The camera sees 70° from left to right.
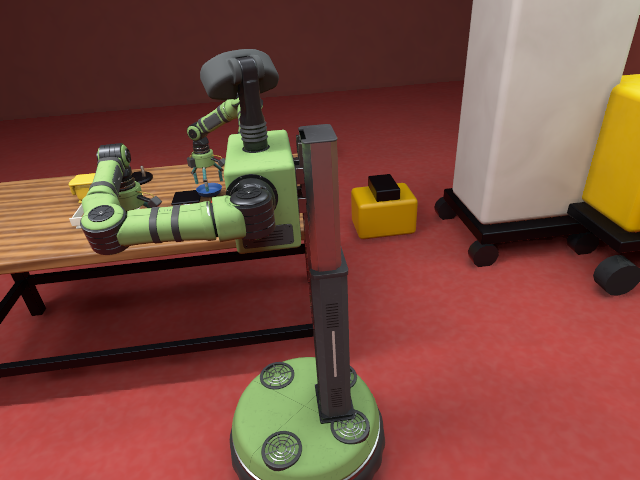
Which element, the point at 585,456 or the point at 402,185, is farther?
the point at 402,185

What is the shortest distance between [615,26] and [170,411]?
2.742 meters

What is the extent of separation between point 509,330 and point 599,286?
2.251 feet

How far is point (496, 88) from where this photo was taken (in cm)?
233.6

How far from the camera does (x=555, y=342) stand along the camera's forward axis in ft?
7.165

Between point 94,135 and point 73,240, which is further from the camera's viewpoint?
point 94,135

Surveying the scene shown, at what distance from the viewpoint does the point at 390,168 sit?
4.085 metres

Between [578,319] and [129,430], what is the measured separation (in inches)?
86.24

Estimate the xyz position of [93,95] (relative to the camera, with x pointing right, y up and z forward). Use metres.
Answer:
(-3.102, 1.979, 6.202)

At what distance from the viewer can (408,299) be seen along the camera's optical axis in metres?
2.516

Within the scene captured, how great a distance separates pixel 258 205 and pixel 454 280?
76.86 inches

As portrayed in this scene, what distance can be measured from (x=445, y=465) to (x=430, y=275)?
120.0 cm

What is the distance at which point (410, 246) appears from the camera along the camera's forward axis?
297.3 centimetres

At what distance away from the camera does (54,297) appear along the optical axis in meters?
2.710

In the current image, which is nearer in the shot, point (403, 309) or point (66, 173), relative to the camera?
point (403, 309)

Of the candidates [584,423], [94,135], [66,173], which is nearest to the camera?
[584,423]

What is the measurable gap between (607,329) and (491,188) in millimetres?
923

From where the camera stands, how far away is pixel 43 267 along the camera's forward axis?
5.331ft

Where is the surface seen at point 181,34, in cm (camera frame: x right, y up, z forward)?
(-182.2, 270.3, 595.6)

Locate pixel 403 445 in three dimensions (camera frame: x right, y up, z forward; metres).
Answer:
(0.326, -0.802, 1.768)

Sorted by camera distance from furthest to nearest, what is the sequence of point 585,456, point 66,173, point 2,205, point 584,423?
1. point 66,173
2. point 2,205
3. point 584,423
4. point 585,456

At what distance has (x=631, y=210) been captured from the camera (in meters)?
2.315

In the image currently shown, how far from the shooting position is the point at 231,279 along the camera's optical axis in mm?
2768
